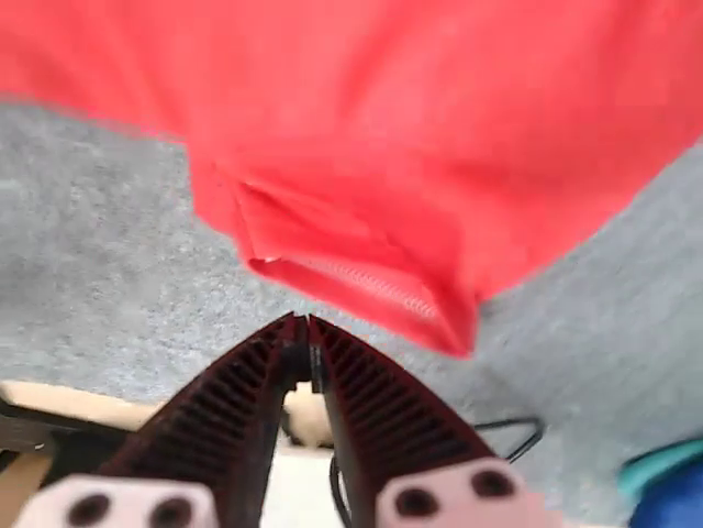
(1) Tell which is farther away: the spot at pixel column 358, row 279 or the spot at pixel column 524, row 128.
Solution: The spot at pixel column 358, row 279.
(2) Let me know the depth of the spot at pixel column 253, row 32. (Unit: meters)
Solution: 0.141 metres.
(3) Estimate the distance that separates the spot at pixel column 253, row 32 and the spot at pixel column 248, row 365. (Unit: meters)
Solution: 0.092 metres.
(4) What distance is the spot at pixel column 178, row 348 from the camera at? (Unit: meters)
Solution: 0.232 metres.
